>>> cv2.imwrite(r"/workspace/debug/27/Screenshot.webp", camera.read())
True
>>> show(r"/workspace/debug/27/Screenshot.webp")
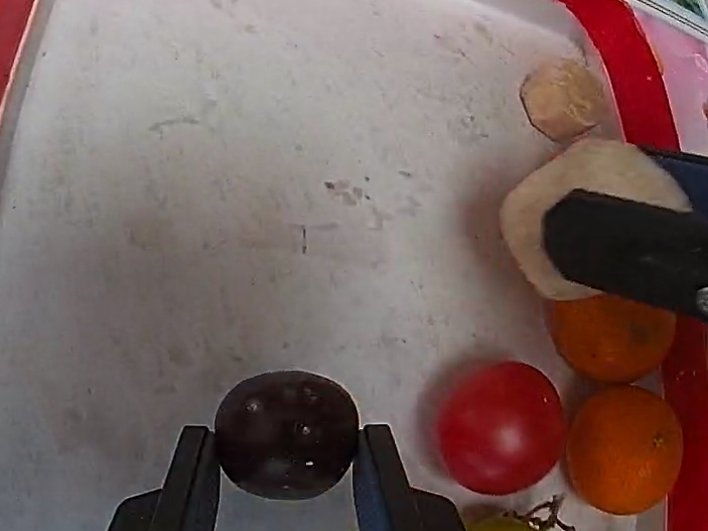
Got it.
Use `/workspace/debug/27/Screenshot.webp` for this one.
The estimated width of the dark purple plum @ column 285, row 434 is 2.8 cm.
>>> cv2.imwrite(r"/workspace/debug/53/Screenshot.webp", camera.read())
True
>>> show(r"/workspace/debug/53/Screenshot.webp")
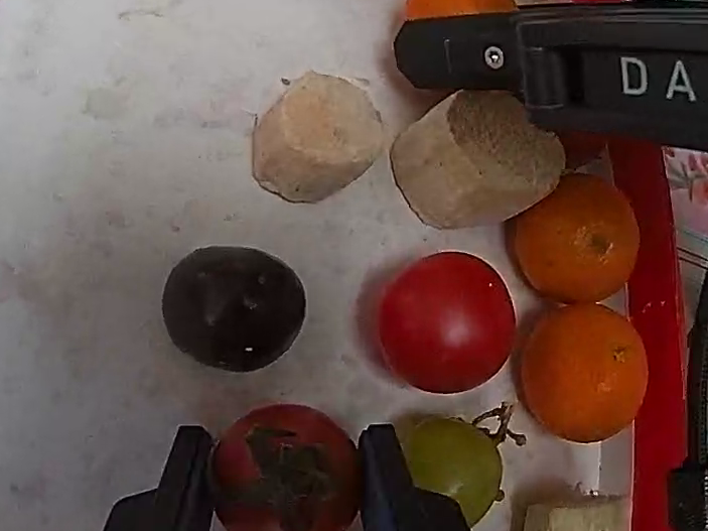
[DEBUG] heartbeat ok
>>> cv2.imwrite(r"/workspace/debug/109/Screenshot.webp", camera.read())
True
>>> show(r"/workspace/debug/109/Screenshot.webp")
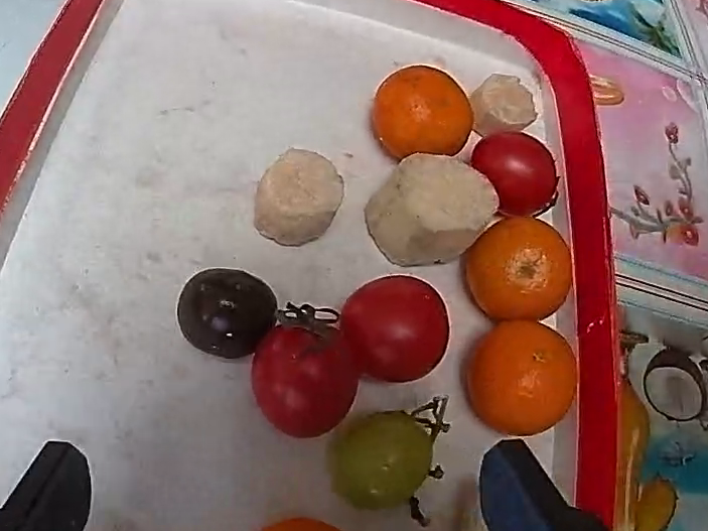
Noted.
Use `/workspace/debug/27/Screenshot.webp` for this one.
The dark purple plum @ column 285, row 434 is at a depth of 11.1 cm.
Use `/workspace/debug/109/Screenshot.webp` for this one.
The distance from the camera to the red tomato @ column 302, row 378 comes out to 16.0 cm.
